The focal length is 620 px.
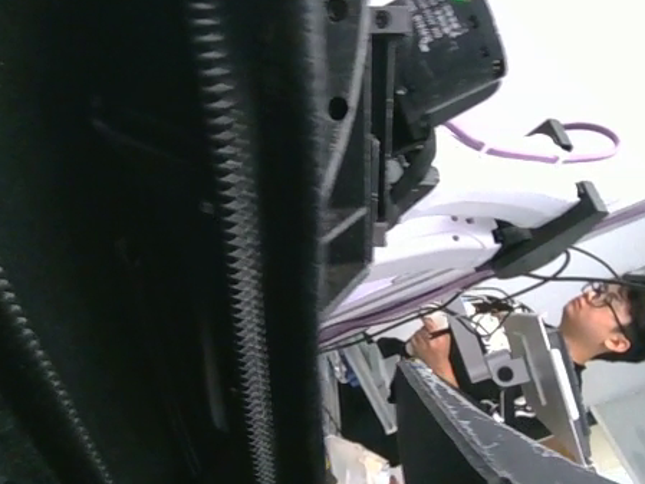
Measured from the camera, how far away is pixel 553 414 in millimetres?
797

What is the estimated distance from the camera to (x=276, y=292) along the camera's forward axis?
0.084 meters

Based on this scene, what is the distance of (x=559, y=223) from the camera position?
50.7 centimetres

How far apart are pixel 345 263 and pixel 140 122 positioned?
0.154m

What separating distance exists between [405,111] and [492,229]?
25.7 cm

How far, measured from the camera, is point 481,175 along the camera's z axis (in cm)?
43.1

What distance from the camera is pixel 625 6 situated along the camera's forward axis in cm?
71.0

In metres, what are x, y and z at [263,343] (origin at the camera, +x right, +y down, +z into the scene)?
(-0.009, 0.015, 0.089)

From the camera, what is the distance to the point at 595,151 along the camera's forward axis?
778mm

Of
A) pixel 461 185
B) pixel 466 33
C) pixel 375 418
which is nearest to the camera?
pixel 466 33

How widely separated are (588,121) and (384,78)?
615mm

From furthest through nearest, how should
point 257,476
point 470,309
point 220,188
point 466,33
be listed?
point 470,309 > point 466,33 > point 257,476 > point 220,188

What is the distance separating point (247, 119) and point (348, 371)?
1460mm

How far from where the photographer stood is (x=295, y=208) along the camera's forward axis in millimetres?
76

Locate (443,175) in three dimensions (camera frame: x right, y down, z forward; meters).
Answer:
(0.079, -0.043, 0.414)

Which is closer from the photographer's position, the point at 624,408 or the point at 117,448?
the point at 117,448

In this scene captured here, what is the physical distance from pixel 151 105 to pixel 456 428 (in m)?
0.067

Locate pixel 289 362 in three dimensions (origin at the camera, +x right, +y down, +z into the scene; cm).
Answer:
(-0.5, 1.8, 8.9)

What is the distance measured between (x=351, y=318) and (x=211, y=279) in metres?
0.762

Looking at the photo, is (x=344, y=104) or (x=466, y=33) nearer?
(x=344, y=104)

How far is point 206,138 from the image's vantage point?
76 mm

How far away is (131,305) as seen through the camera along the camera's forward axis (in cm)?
9.5

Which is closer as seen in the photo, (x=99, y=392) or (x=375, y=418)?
(x=99, y=392)
